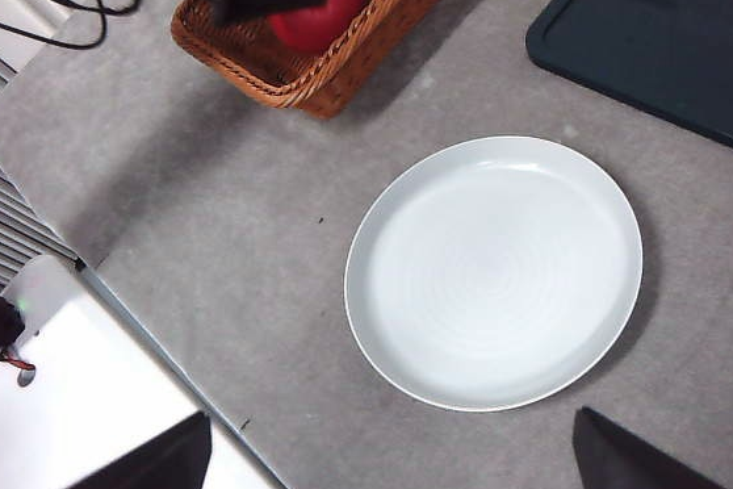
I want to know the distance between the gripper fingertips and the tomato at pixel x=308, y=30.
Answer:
42.0 centimeters, roughly.
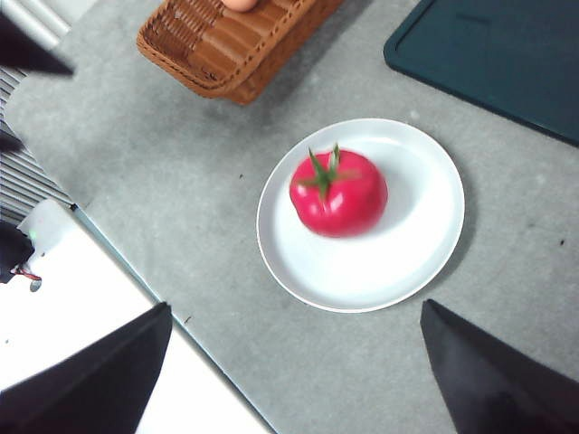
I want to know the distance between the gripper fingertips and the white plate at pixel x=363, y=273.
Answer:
23.6 centimeters, roughly.
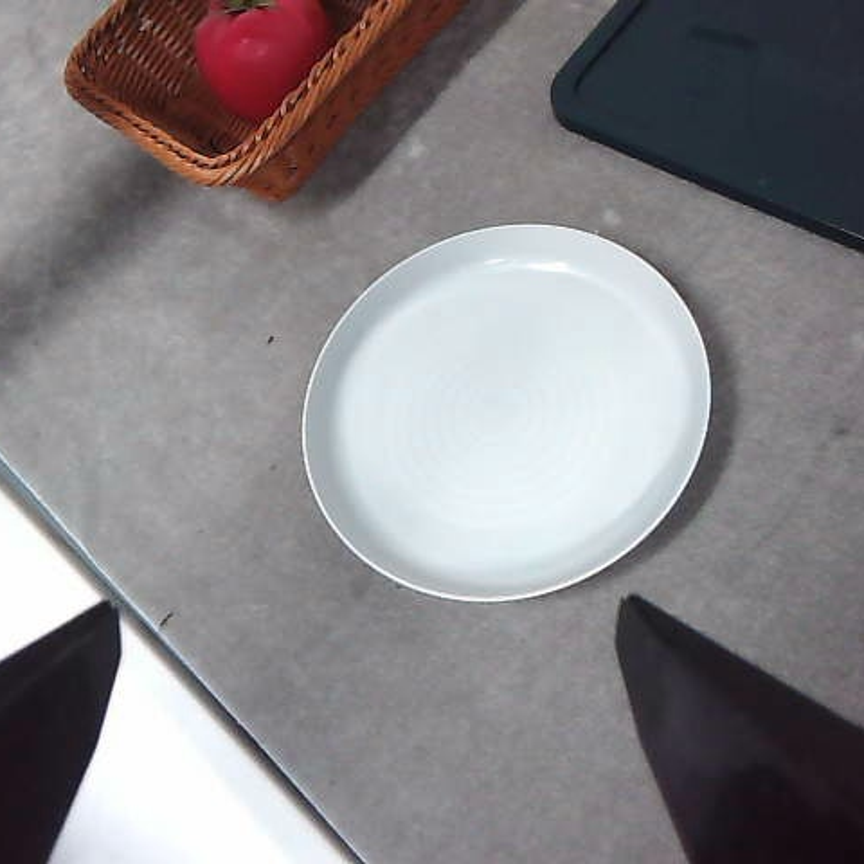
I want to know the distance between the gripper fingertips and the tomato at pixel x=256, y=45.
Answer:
42.1 centimeters, roughly.
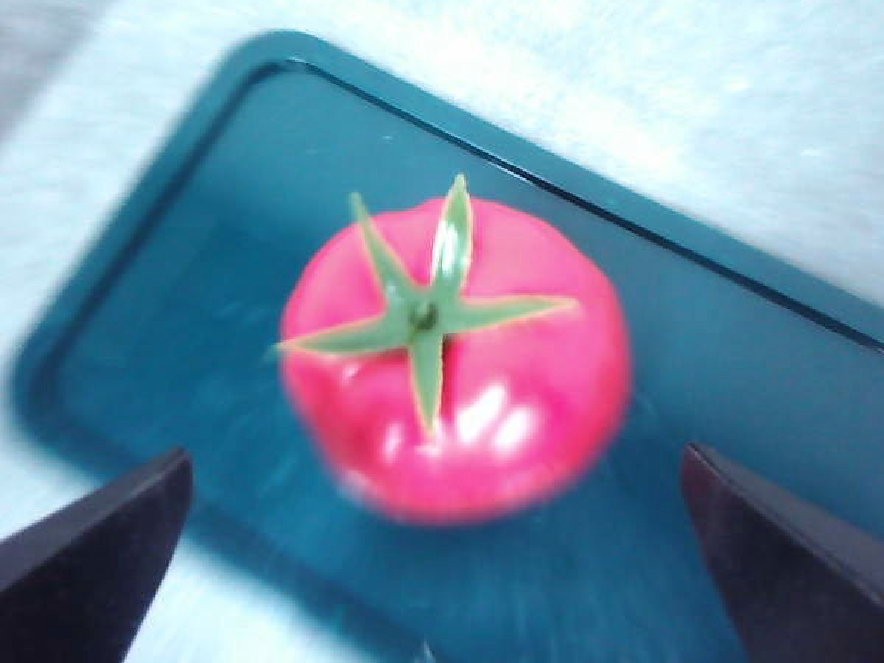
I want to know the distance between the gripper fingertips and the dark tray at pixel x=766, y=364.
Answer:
12.1 centimeters, roughly.
